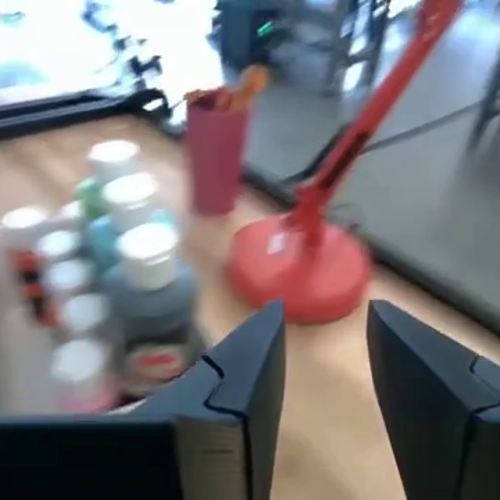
Q1. Does the pink cup lie farther from the camera than the white cap near (146, 243), or closer to it?
A: farther
B: closer
A1. A

Q2. The direction from the pink cup to the white cap near (146, 243) in the image: down or up?
A: up
B: down
A2. B

Q3. Should the white cap near (146, 243) go left or right if it is to be horizontally centred in this photo?
A: left
B: right
A3. B

Q4. Would the gripper be moving toward the bottle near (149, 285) if it traveled left?
A: Yes
B: No
A4. A

Q5. which way does the pink cup move in the image to get to the bottle, up or down?
A: up
B: down
A5. B

